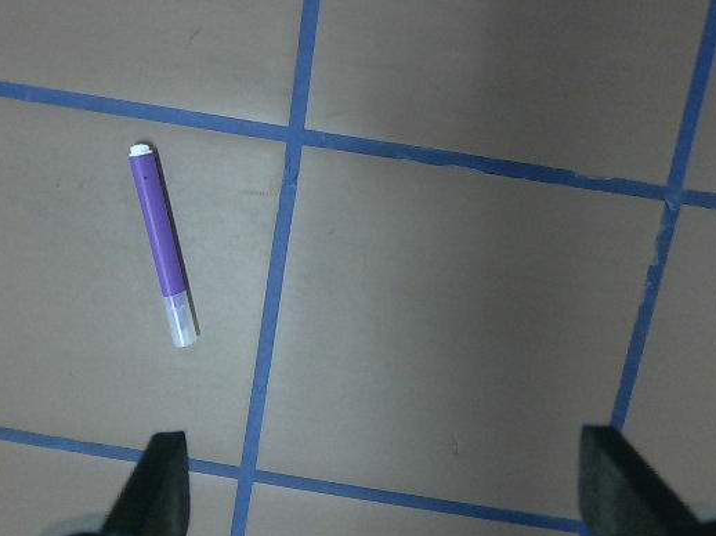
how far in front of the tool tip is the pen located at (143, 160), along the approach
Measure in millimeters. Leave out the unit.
246
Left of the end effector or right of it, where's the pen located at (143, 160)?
left
